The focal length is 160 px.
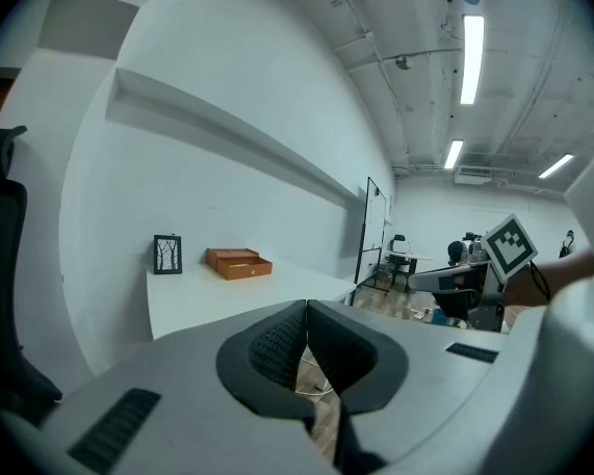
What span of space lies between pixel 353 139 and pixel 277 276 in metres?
2.010

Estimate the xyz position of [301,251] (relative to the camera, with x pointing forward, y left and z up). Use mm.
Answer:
(1513, -40, -132)

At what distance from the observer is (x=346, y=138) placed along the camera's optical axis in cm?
165.1

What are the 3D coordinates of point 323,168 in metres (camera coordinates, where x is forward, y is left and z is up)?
(1.318, -0.230, 0.618)

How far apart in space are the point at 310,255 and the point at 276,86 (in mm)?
1496

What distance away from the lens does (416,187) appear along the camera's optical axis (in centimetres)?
449.7

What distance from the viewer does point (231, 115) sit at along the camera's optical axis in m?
0.636

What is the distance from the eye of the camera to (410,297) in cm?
287.1

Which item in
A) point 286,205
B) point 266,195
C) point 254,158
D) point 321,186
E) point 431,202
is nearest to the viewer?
point 254,158

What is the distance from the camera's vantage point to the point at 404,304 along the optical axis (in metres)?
2.599

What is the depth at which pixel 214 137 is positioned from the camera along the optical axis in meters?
0.737

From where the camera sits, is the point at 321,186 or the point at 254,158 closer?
the point at 254,158

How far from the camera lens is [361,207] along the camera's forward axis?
2.761 m

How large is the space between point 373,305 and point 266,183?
2.695 meters

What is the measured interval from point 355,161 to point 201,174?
188.6 centimetres

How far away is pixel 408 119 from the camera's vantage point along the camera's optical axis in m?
2.464

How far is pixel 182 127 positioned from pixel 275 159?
654 mm

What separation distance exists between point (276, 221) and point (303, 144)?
2.069ft

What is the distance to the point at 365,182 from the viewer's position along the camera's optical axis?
90.65 inches

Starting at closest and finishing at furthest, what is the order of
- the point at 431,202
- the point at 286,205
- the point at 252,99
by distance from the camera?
the point at 252,99
the point at 286,205
the point at 431,202

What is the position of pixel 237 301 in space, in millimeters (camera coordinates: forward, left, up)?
(519, 208, -227)

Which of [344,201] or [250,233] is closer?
[250,233]

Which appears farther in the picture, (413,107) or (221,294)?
(413,107)
